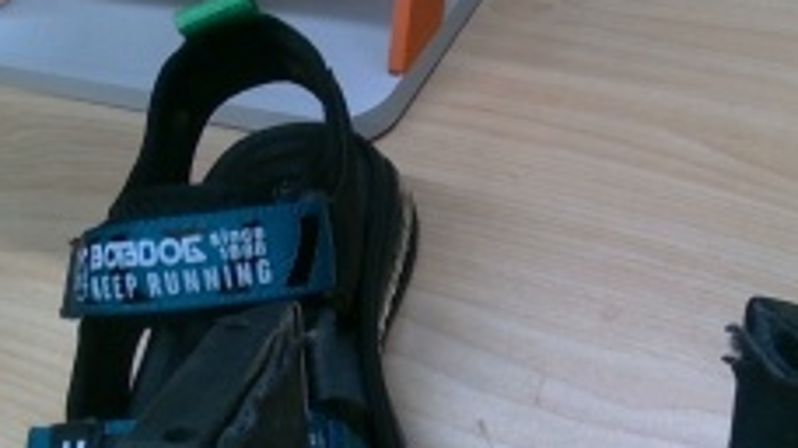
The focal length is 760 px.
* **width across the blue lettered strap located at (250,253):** 1.8 centimetres
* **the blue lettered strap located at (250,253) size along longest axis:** 5.8 centimetres
